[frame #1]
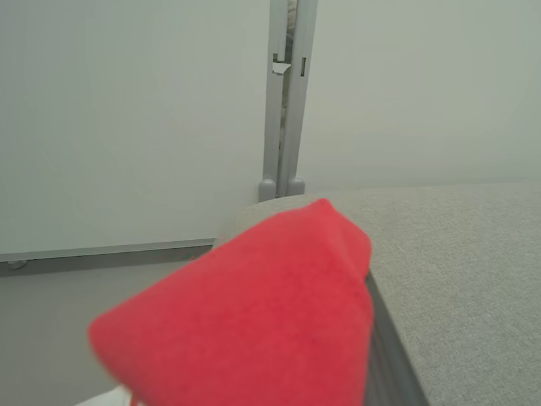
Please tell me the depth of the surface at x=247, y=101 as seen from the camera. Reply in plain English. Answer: 66.0 centimetres from the camera.
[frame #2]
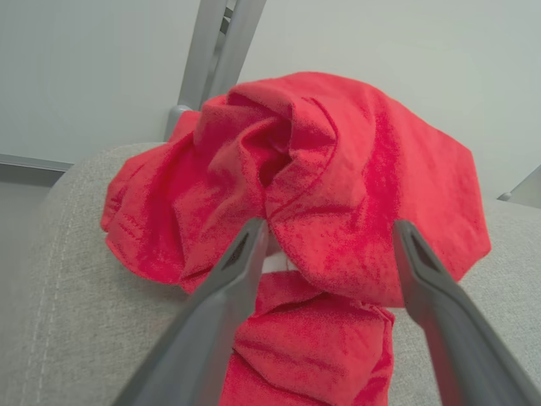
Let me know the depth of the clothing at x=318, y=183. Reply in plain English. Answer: Maybe 11.5 centimetres.
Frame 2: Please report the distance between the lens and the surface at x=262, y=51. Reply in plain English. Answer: Somewhere near 52.5 centimetres.
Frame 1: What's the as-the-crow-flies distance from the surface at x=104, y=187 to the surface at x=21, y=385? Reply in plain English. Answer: ~38.6 centimetres
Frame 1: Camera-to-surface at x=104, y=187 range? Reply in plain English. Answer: Somewhere near 70.5 centimetres.
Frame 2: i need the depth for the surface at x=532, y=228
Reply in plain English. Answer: That's 39.3 centimetres.
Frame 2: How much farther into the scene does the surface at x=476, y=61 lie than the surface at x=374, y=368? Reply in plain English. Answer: About 43.8 centimetres.
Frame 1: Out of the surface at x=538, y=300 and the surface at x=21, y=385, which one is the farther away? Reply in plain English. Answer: That's the surface at x=21, y=385.
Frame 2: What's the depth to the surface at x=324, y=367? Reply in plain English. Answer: That's 12.9 centimetres.
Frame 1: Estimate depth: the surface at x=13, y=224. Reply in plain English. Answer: The camera is 71.4 centimetres from the surface at x=13, y=224.
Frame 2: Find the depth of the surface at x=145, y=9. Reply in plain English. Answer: I'd estimate 46.5 centimetres.
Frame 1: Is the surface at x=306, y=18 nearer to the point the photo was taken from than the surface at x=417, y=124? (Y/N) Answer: Y
